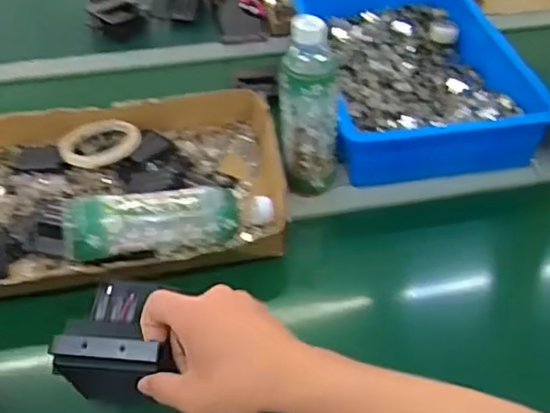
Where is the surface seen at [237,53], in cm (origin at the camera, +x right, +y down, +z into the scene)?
(-6.4, -26.1, 104.5)

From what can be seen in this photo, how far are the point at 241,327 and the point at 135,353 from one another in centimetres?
9.4

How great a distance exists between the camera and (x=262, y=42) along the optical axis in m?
1.032

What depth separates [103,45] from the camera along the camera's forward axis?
1101 mm

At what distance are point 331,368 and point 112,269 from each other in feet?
1.006

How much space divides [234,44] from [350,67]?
245mm

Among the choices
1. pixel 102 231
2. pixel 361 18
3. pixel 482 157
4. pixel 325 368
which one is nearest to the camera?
pixel 325 368

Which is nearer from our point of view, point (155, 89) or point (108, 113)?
point (108, 113)

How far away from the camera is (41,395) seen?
60.8 centimetres

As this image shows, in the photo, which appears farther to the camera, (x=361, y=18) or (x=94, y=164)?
(x=361, y=18)

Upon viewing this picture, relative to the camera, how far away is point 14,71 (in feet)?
3.430

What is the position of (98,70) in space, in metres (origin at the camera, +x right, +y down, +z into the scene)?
(-0.300, -0.231, 1.059)

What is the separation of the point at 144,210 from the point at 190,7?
1.848 ft

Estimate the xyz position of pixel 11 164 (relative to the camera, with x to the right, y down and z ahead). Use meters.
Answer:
(-0.332, -0.053, 0.792)

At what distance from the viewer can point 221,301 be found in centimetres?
45.5

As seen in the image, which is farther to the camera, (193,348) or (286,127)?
(286,127)

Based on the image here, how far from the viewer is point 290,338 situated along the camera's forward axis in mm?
426

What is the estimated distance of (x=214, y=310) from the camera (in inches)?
17.68

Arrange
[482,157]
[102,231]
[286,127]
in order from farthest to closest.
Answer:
[482,157] → [286,127] → [102,231]

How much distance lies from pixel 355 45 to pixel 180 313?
64.4cm

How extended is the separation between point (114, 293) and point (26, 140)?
0.365 meters

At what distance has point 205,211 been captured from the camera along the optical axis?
65.8 centimetres

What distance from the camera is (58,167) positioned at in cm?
79.2
